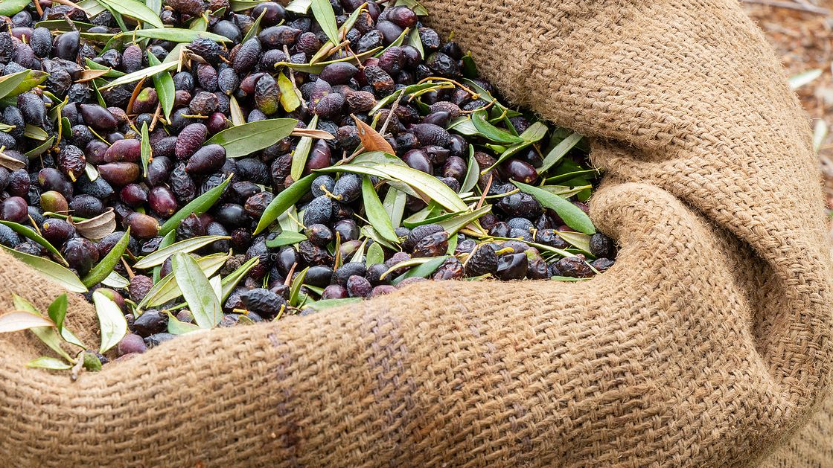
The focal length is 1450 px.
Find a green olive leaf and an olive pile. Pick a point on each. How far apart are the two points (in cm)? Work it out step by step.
Green olive leaf: pixel (253, 137), depth ≈ 74.6 cm
Olive pile: pixel (229, 128), depth ≈ 75.0 cm
Gap across the image ≈ 1.3 cm
Depth gap = 75.0 - 74.6 = 0.4 cm
Total distance = √(gap across the image² + depth gap²) = √(1.3² + 0.4²) = 1.4 cm
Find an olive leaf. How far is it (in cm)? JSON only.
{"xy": [406, 179], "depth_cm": 73.1}
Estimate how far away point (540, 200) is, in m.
0.752
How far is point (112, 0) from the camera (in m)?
0.812
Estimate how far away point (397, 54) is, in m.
0.784
